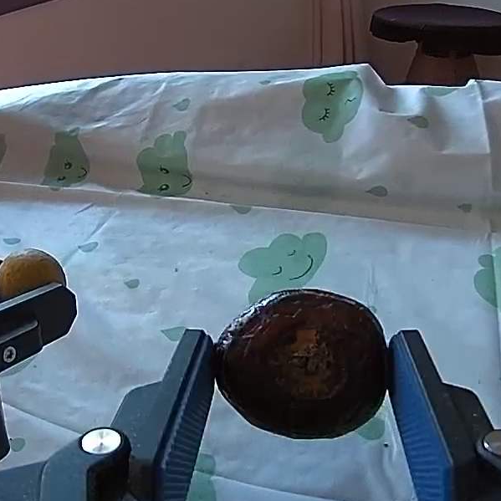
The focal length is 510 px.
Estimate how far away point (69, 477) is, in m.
0.06
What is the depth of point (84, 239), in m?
0.30
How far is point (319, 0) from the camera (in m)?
2.19
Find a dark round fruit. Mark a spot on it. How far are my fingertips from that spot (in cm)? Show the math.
Where the fingertips would meet: at (301, 351), depth ≈ 12.9 cm
Dark round fruit: at (302, 365), depth ≈ 11.3 cm
Ahead = object depth - fingertip depth = 11.3 - 12.9 = -1.6 cm
Right of the fingertips ≈ 0.0 cm
Down from the fingertips ≈ -0.1 cm
Total distance = √(ahead² + right² + down²) = √((-1.6)² + 0.0² + (-0.1)²) = 1.6 cm
